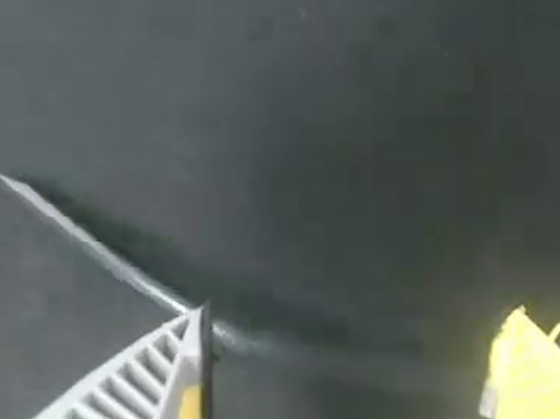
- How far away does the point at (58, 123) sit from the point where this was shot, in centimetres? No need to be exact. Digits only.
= 16
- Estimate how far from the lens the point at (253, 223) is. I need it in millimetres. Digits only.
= 167
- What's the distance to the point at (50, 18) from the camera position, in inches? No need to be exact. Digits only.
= 6
